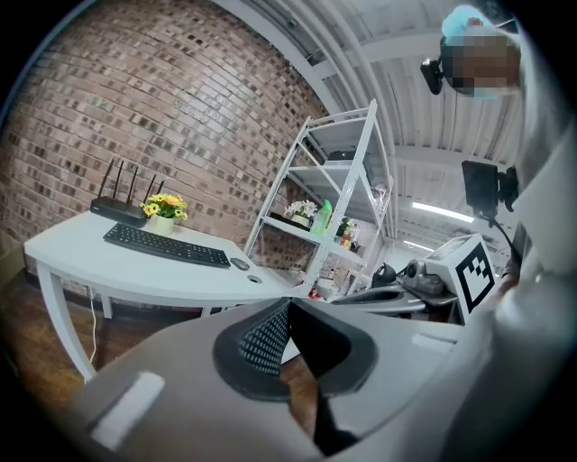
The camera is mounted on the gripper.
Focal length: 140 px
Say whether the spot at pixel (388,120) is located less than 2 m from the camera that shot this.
Yes.
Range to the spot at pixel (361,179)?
Roughly 64.4 cm.
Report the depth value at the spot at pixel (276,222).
Roughly 87.5 cm.
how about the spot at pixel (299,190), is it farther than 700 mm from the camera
Yes.
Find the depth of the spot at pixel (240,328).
Roughly 5.8 cm.
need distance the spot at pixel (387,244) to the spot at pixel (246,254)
Roughly 628.8 cm.
